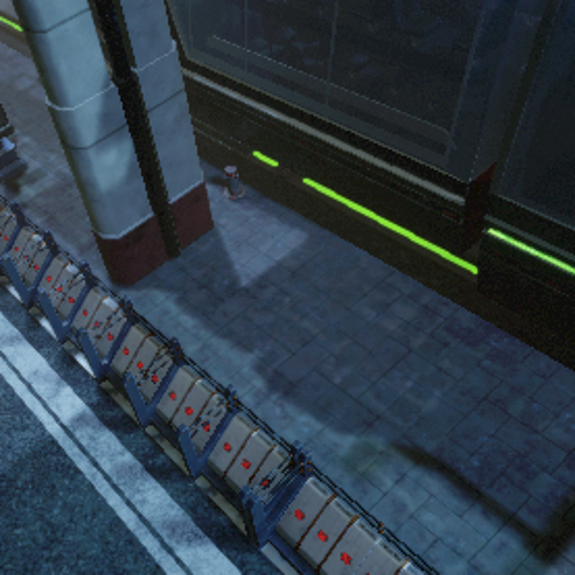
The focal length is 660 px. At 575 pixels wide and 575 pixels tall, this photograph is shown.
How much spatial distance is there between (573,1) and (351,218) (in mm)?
6478

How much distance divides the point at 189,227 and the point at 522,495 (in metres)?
6.84

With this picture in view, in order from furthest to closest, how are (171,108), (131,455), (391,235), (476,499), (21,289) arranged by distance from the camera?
1. (391,235)
2. (21,289)
3. (171,108)
4. (131,455)
5. (476,499)

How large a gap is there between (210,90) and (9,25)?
12.9 m

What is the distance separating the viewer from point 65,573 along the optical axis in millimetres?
8260

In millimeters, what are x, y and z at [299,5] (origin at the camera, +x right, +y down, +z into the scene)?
(103, -4526, 11224)

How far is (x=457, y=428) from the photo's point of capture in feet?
31.3

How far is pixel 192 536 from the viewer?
8.57 metres

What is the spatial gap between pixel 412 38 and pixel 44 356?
7494 mm

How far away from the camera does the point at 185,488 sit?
904 centimetres

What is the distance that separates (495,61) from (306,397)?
17.5 feet

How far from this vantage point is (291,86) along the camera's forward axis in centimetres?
1212

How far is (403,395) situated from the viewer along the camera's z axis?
32.6 feet

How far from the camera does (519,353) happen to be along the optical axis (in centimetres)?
1036

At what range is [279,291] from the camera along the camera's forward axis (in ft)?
37.7

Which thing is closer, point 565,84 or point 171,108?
point 565,84

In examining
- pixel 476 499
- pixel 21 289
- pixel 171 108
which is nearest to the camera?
pixel 476 499

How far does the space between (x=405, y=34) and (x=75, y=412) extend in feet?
23.9

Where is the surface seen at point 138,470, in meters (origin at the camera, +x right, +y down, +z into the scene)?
(-2.20, 2.66, 9.27)

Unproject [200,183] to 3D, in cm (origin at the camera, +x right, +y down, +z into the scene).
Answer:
(-160, -180, 1172)

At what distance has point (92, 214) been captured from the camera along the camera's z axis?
1072 cm

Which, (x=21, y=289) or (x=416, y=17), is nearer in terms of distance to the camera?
(x=416, y=17)

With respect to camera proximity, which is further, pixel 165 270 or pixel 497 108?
pixel 165 270
